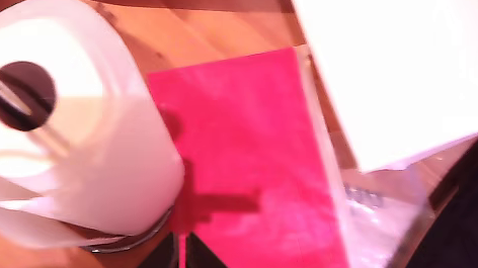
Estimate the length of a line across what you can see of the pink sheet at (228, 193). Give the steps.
Actual span ≈ 14.8 cm
Edge pixels: (175, 206), (324, 171)
Span in the image = √((324 − 175)² + (206 − 171)²) = 153 px
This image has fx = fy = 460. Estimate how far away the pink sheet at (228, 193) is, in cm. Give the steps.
Depth = focal length × actual span ÷ span in the image = 460 × 14.8 ÷ 153 = 44.5 cm
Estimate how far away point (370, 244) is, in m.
0.42
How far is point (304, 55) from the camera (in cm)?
47.6
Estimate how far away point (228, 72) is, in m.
0.48
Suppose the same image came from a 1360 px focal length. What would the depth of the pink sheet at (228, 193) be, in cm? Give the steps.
Depth = focal length × actual span ÷ span in the image = 1360 × 14.8 ÷ 153 = 131.6 cm
